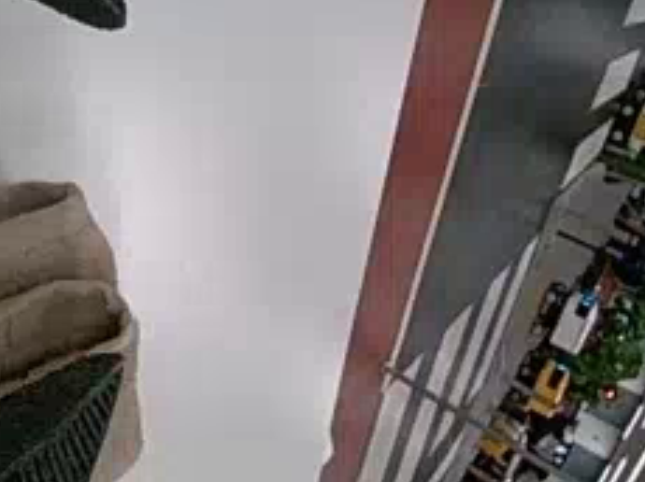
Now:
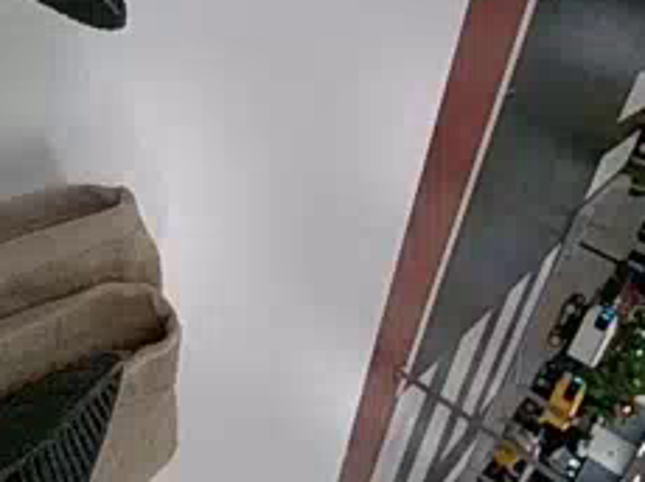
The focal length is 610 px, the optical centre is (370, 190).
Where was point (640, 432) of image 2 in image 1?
[625, 416]
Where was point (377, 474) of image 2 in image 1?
[365, 471]
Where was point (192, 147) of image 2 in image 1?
[146, 143]
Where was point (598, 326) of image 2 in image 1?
[579, 313]
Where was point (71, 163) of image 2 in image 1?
[18, 162]
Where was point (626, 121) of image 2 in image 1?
[599, 110]
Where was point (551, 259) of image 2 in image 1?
[530, 250]
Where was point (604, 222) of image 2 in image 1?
[581, 210]
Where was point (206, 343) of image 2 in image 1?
[173, 342]
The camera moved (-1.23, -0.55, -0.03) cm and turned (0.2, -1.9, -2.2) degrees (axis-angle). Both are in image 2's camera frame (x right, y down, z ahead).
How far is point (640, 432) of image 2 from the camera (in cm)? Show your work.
In image 1: (625, 416)
Lens distortion: small
Without the rotation = (625, 416) rotated by (-0.2, 1.9, 2.2) degrees = (640, 432)
Disparity in x = 640 − 640 = 0 px, too small to triangulate
Depth ≈ 993.0 cm
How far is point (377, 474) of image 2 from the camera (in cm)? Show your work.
In image 1: (365, 471)
Lens distortion: small
Without the rotation = (365, 471) rotated by (-0.2, 1.9, 2.2) degrees = (374, 474)
Disparity in x = 374 − 377 = -3 px, too small to triangulate
Depth ≈ 443.8 cm
